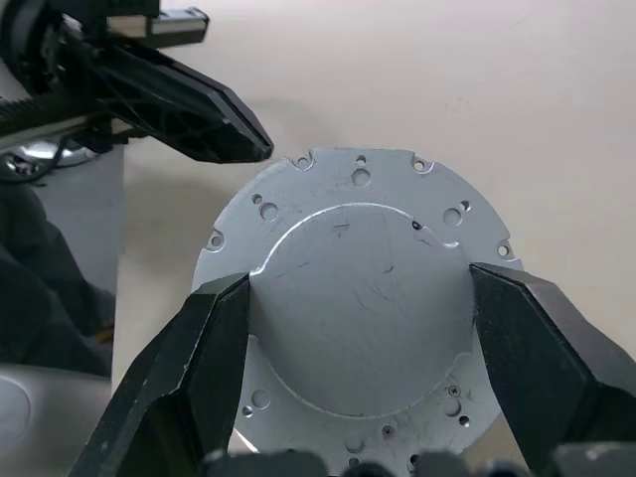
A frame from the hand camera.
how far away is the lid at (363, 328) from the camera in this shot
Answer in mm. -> 96
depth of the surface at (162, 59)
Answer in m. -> 0.14
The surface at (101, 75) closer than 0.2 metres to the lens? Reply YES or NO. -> YES.
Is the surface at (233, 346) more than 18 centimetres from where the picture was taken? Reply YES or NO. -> NO.
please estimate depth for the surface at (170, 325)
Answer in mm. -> 71
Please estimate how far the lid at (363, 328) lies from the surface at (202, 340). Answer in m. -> 0.04
